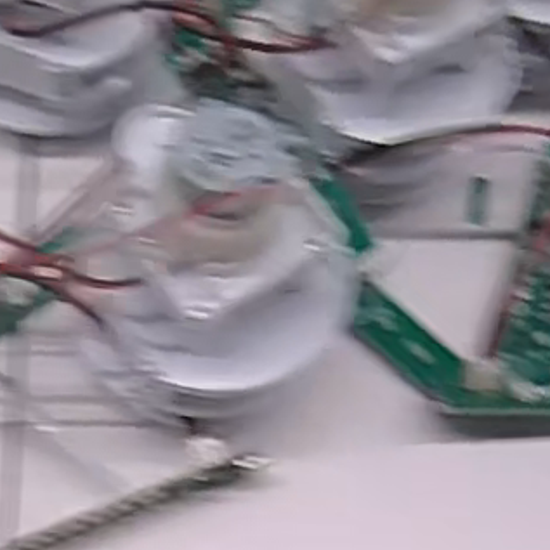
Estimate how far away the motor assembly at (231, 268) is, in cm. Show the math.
Endpoints: (213, 100), (213, 420)
Physical size ≈ 8.1 cm
Size in pixels = 420 - 100 = 320 px
Focal length ≈ 1060 px
Distance from the camera = focal length · physical size / size in pixels = 1060 · 8.1 / 320 = 26.8 cm
